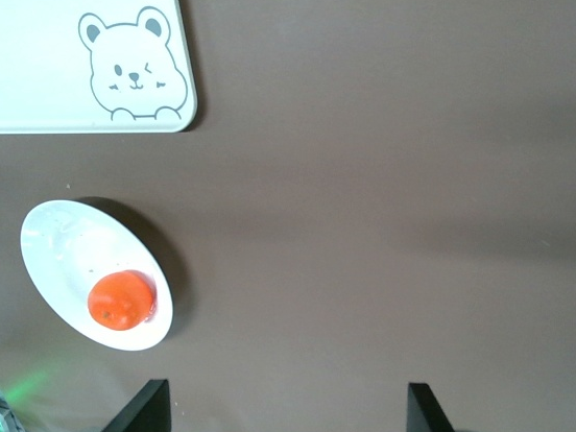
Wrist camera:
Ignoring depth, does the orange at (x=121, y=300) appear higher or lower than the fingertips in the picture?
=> Higher
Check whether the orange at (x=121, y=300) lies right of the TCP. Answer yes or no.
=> No
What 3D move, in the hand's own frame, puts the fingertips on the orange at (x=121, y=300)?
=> Left: 22.9 cm / down: 4.6 cm / forward: 33.0 cm
